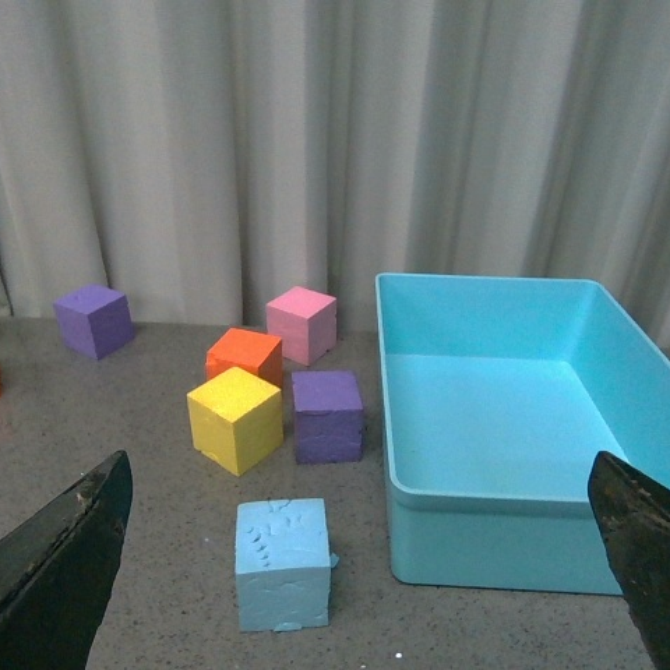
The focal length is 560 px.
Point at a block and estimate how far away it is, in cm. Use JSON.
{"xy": [236, 408], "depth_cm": 46.9}
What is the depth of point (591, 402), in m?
0.571
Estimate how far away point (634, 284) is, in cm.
68.5
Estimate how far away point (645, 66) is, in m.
0.570
